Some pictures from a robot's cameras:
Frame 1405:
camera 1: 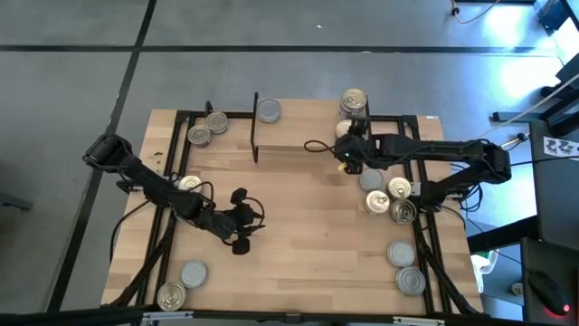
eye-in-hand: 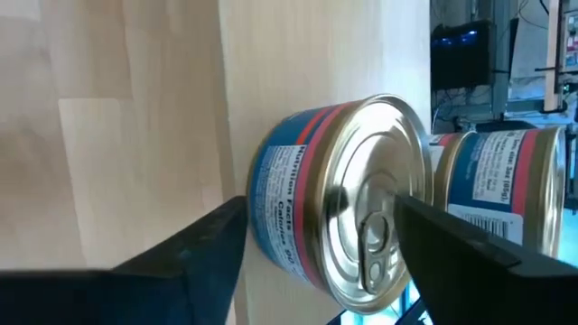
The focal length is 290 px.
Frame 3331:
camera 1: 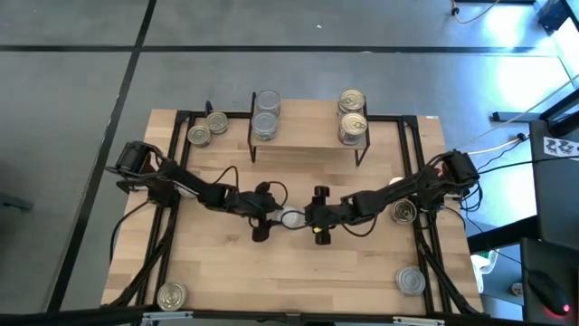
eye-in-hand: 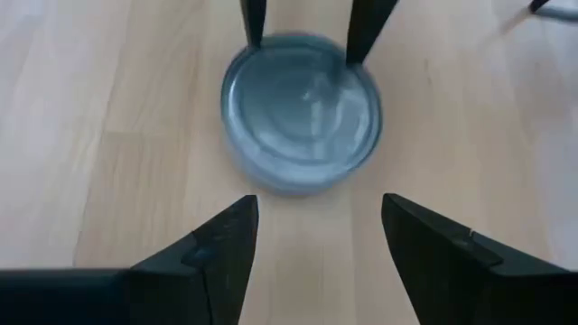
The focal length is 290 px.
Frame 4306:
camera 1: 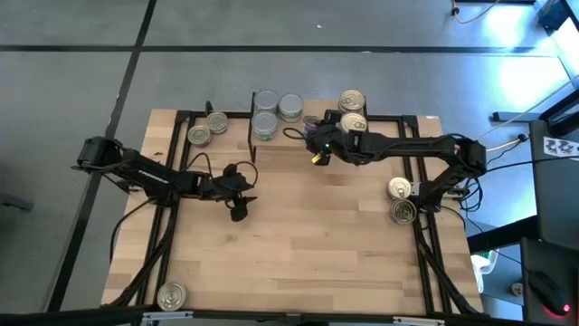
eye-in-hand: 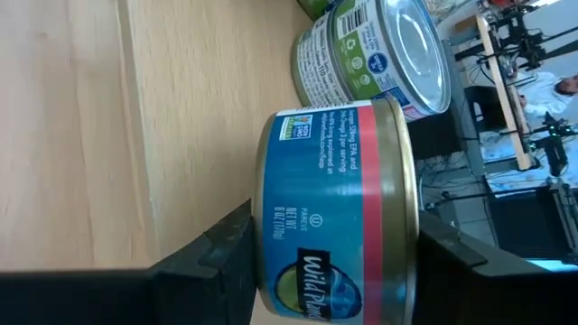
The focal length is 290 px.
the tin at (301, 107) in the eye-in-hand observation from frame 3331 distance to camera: 14.5 cm
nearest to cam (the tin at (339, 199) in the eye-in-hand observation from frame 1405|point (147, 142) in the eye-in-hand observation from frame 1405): the tin at (339, 199) in the eye-in-hand observation from frame 1405
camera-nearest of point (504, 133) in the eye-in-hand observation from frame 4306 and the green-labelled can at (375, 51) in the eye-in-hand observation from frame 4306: the green-labelled can at (375, 51) in the eye-in-hand observation from frame 4306
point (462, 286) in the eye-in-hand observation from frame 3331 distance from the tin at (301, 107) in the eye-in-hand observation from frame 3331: 10.3 cm
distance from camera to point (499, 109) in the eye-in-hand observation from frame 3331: 21.6 cm
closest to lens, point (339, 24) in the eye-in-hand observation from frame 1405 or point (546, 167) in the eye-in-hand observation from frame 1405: point (546, 167) in the eye-in-hand observation from frame 1405
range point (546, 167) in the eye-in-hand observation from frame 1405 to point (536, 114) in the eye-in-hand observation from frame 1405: 283.6 cm
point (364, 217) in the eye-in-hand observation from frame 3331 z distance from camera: 17.0 cm
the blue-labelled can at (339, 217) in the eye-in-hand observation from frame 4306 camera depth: 7.7 cm
